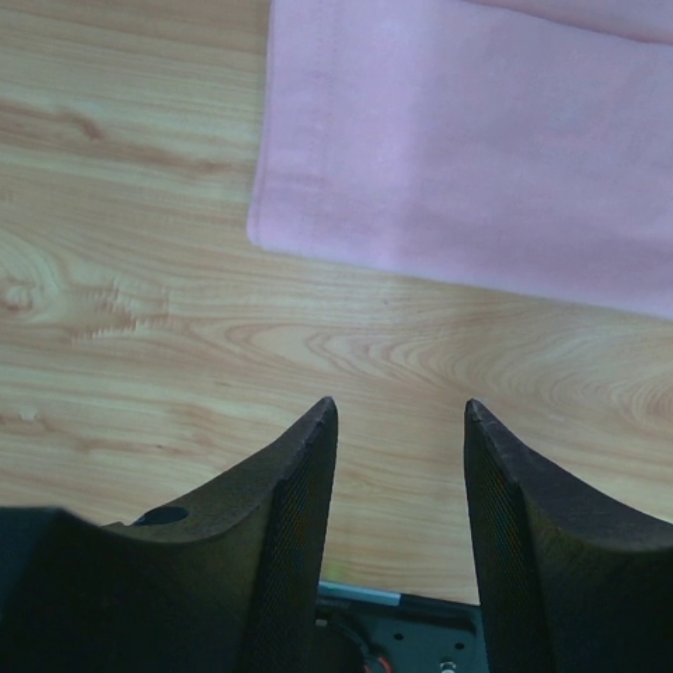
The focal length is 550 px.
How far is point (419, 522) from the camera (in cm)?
32.7
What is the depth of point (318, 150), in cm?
24.4
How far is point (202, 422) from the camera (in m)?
0.31
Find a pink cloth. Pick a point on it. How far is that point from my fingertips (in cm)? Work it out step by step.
Where the fingertips would meet: at (399, 415), depth ≈ 14.9 cm
Pink cloth: at (457, 140), depth ≈ 23.8 cm
Ahead = object depth - fingertip depth = 23.8 - 14.9 = 8.9 cm
Right of the fingertips ≈ 2.5 cm
Down from the fingertips ≈ -10.7 cm
Straight-line distance = sqrt(ahead^2 + right^2 + down^2) = sqrt(8.9^2 + 2.5^2 + (-10.7)^2) = 14.1 cm
